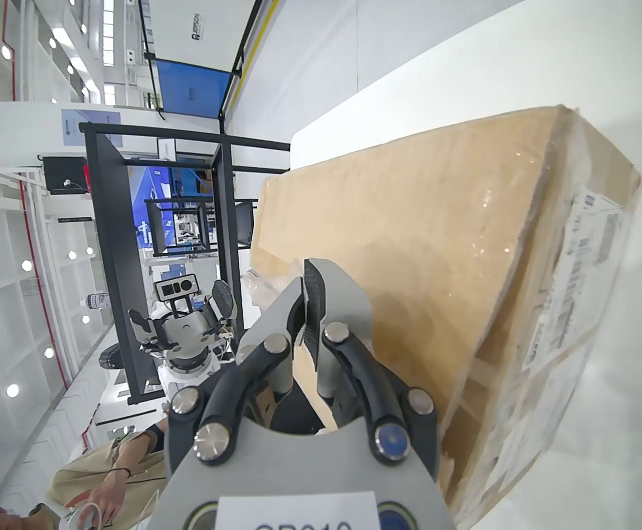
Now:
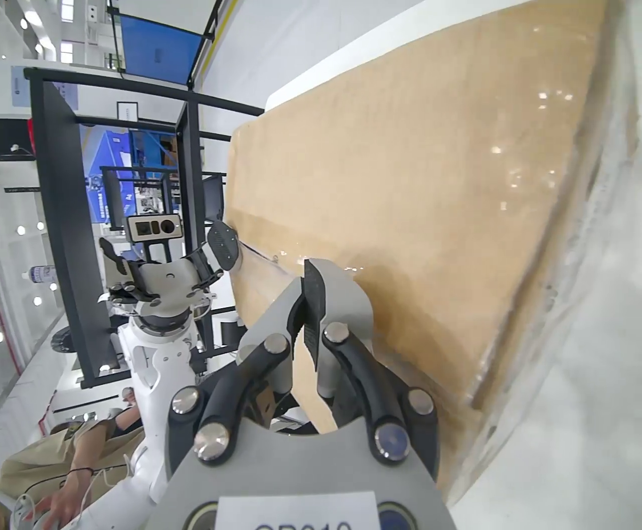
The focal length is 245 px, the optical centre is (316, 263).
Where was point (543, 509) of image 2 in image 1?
out of view
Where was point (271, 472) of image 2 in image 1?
on the gripper
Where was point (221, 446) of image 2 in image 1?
on the gripper
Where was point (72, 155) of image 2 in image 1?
[123, 194]
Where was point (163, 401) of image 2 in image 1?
hidden
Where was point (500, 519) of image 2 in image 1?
out of view
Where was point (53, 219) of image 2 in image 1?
[107, 252]
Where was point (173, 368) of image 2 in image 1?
hidden
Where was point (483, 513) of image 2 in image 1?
out of view
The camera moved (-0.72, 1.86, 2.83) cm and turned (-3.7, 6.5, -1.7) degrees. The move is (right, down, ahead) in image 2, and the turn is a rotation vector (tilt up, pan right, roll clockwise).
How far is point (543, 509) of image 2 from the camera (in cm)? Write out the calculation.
In image 1: out of view, so can't triangulate
Depth by eye: about 19.2 cm
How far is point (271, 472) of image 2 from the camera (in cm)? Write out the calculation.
In image 1: it moves with the camera, so can't triangulate
Depth by eye: about 5.5 cm
